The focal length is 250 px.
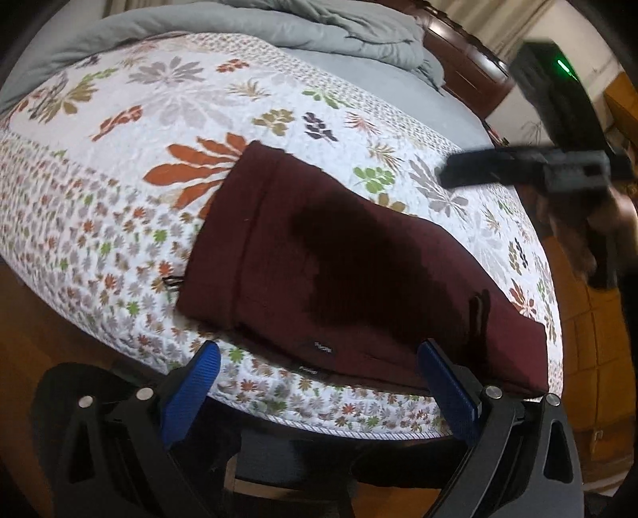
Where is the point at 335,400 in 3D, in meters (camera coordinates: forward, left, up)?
(0.208, -0.016, -0.123)

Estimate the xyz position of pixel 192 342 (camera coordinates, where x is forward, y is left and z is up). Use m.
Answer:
(0.175, 0.104, -0.058)

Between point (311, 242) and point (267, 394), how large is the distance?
14.4 centimetres

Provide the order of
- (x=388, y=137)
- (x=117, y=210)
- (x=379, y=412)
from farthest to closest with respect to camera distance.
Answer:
(x=388, y=137) > (x=379, y=412) > (x=117, y=210)

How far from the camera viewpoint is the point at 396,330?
0.234m

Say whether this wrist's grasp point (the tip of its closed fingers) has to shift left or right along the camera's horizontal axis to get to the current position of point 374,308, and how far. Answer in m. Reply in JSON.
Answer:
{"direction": "right", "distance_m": 0.055}

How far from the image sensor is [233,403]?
17.7cm

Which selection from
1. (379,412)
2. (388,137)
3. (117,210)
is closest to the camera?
(117,210)

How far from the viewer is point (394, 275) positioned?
257 millimetres

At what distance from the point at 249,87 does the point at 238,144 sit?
0.199 metres

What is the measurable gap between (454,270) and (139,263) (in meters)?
0.370

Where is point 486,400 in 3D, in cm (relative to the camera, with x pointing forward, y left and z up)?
(5.9, -5.7, -4.4)

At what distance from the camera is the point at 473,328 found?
275 mm

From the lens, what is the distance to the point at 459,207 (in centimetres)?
43.1

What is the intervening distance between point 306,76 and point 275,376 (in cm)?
64.6

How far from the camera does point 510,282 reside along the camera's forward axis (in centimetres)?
40.5

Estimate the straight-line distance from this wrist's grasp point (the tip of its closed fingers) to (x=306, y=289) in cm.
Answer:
8.4

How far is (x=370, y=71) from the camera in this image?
0.692 metres

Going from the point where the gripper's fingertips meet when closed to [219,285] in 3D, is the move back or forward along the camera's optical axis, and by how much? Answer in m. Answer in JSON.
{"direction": "forward", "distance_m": 0.043}

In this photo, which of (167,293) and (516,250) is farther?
(516,250)

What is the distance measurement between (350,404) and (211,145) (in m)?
0.327

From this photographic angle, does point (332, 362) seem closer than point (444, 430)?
Yes

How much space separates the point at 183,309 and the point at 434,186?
0.475 metres

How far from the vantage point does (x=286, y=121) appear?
1.090 feet

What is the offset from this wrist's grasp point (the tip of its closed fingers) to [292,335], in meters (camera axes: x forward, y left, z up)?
(0.058, 0.021, -0.016)

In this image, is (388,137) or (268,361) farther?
(388,137)

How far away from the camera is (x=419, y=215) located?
358 mm
